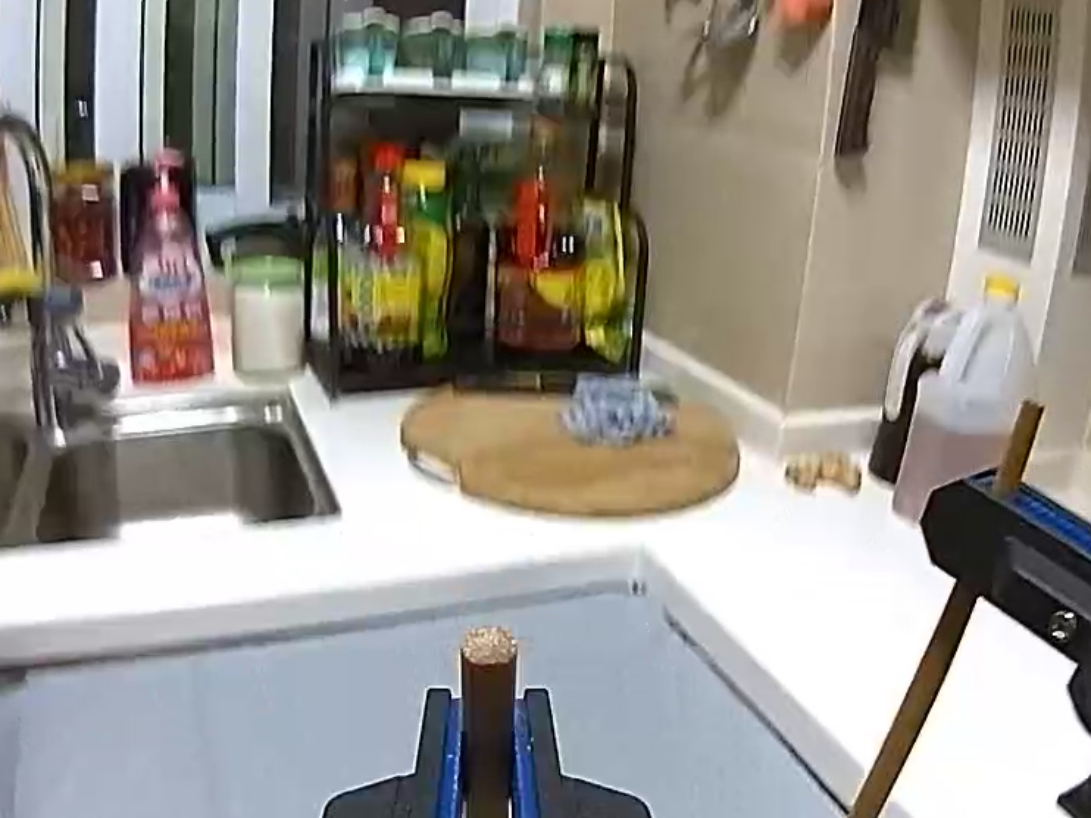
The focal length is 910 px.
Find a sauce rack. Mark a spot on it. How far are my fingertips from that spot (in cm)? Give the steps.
Where the fingertips would meet: pixel (490, 726), depth ≈ 13.1 cm
Sauce rack: pixel (474, 237), depth ≈ 108.9 cm
Ahead = object depth - fingertip depth = 108.9 - 13.1 = 95.8 cm
Right of the fingertips ≈ -2.1 cm
Down from the fingertips ≈ -34.6 cm
Straight-line distance = √(ahead² + right² + down²) = √(95.8² + (-2.1)² + (-34.6)²) = 101.9 cm
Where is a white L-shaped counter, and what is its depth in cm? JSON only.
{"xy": [518, 546], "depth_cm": 74.1}
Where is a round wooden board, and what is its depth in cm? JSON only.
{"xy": [569, 450], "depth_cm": 88.6}
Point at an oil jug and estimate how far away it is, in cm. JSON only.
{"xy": [966, 399], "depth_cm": 75.7}
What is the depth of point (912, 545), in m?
0.774
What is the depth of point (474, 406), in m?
0.978
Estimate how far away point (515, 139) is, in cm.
109.7
